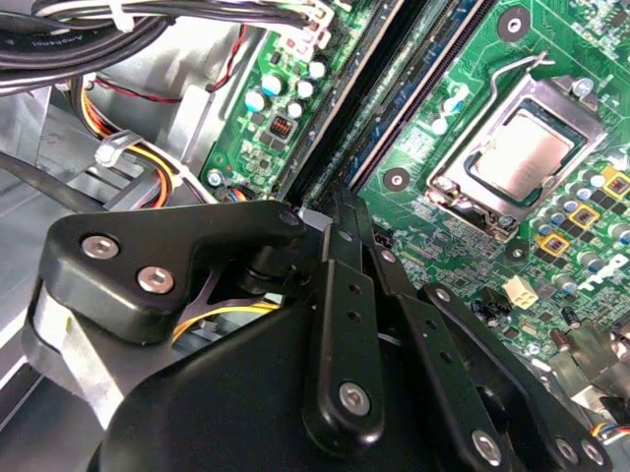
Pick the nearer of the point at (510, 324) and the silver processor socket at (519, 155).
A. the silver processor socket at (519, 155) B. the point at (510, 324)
A
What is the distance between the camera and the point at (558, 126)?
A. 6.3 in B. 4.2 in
A
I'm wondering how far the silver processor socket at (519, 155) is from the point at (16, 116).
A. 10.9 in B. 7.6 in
B
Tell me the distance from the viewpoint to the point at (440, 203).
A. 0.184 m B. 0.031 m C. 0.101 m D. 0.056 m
A
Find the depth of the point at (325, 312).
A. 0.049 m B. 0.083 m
B
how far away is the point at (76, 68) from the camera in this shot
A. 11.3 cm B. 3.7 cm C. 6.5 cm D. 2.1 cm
A
